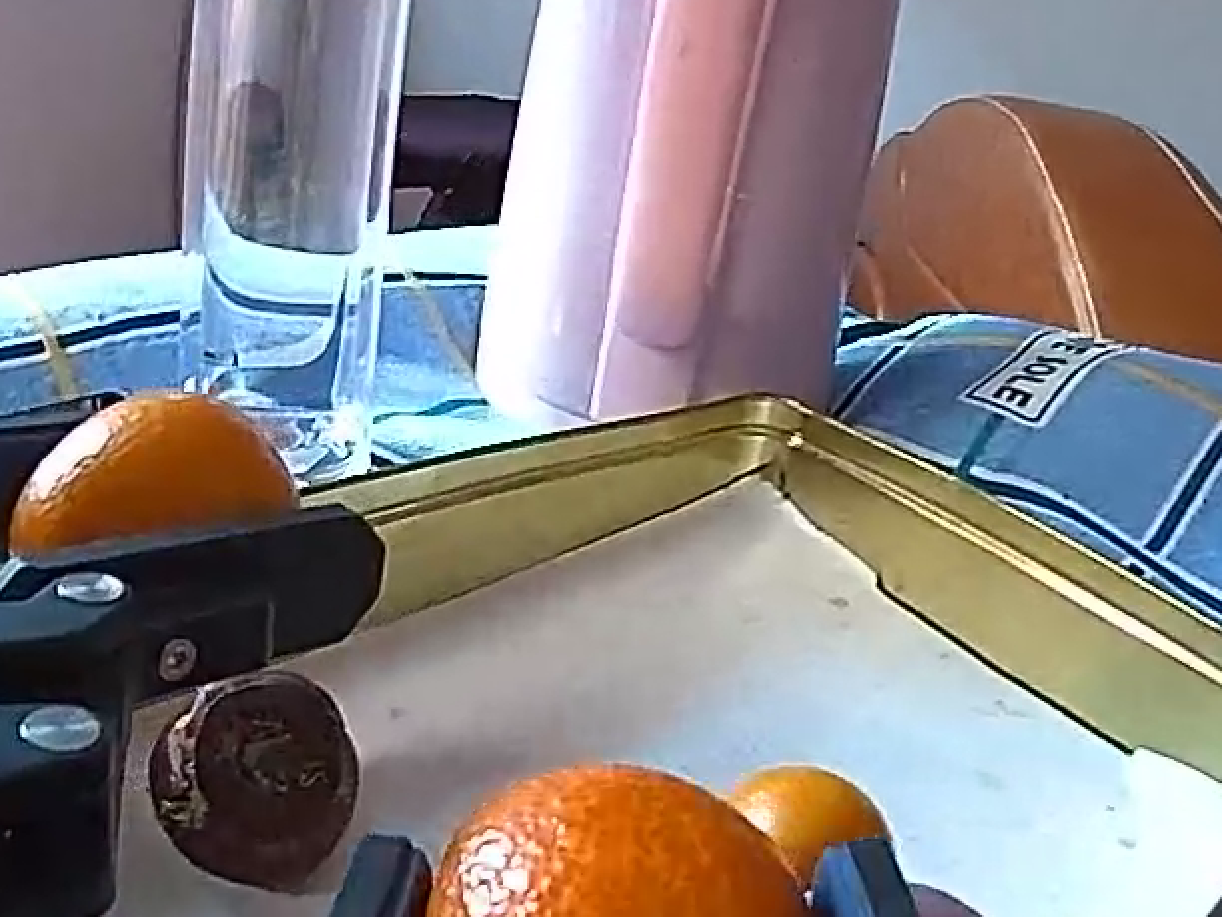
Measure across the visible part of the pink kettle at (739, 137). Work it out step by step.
Real span ≈ 12.3 cm
Endpoints: (524, 96), (869, 163)
Span in pixels = sqrt((869 - 524)^2 + (163 - 96)^2) = 351 px
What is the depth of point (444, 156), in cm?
188.1
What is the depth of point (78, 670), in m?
0.108
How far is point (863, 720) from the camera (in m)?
0.297
